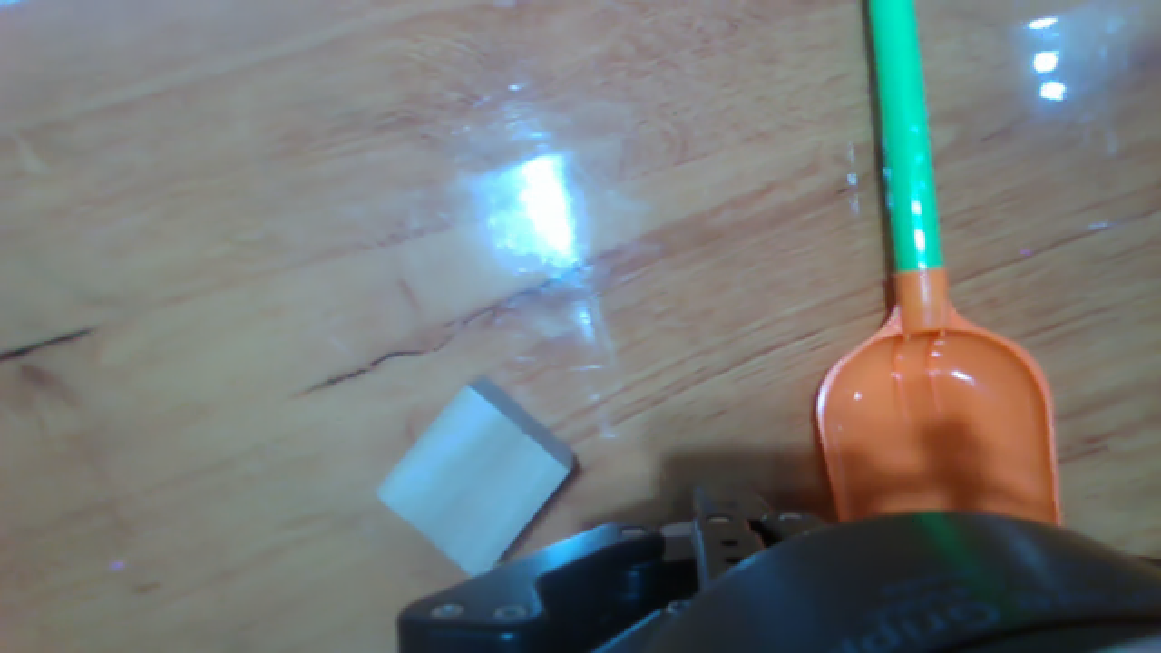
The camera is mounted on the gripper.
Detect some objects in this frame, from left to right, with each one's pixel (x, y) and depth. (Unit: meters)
- white block: [485, 467]; 0.343 m
- orange toy shovel: [936, 410]; 0.398 m

